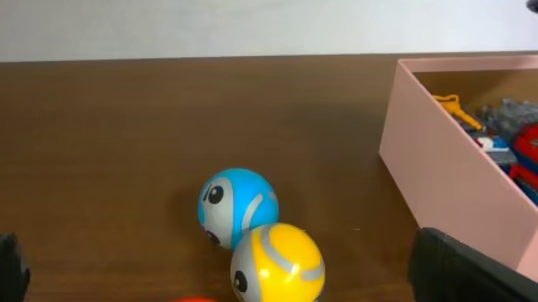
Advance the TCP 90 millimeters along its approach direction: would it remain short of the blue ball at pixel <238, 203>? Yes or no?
yes
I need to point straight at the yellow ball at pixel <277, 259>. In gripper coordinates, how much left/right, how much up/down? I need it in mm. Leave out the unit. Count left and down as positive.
(-32, 109)
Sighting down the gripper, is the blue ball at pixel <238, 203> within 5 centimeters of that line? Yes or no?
no
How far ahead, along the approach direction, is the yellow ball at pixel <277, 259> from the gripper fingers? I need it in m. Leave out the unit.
0.101
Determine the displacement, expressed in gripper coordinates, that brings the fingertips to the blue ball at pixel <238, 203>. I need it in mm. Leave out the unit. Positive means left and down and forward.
(-12, 108, 150)
